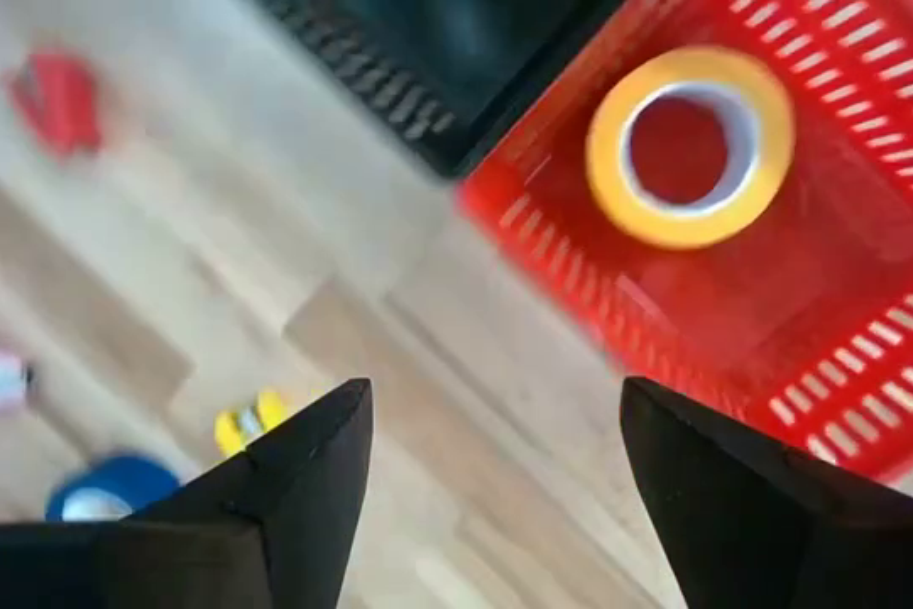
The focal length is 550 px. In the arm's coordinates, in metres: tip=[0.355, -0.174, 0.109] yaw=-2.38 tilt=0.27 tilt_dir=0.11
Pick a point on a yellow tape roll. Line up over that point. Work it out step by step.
Yellow tape roll: at (716, 76)
Spot straight below the gripper: (539, 295)
Error right in the picture: about 0.053 m
Error up in the picture: about 0.076 m
Picture right, in the arm's axes = (cos(yaw), sin(yaw)) = (cos(-2.38), sin(-2.38)) = (-0.724, -0.690)
Picture up, in the arm's axes = (-sin(yaw), cos(yaw)) = (0.690, -0.724)
Move = error right * picture right + error up * picture up = 0.053 * (-0.724, -0.690) + 0.076 * (0.690, -0.724) = (0.014, -0.092) m
Goal = tip + move = (0.355, -0.174) + (0.014, -0.092) = (0.369, -0.266) m
Distance to move = sqrt(0.014^2 + (-0.092)^2) = 0.093 m
Lined up before the move (within 0.02 m)? 0.093 >= 0.02, so no
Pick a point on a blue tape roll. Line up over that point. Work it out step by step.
Blue tape roll: at (125, 482)
Spot straight below the gripper: (539, 295)
Error right in the picture: about -0.190 m
Error up in the picture: about -0.096 m
Picture right, in the arm's axes = (cos(yaw), sin(yaw)) = (cos(-2.38), sin(-2.38)) = (-0.724, -0.690)
Picture up, in the arm's axes = (-sin(yaw), cos(yaw)) = (0.690, -0.724)
Move = error right * picture right + error up * picture up = -0.190 * (-0.724, -0.690) + (-0.096) * (0.690, -0.724) = (0.071, 0.201) m
Goal = tip + move = (0.355, -0.174) + (0.071, 0.201) = (0.426, 0.027) m
Distance to move = sqrt(0.071^2 + 0.201^2) = 0.213 m
Lined up before the move (within 0.02 m)? 0.213 >= 0.02, so no
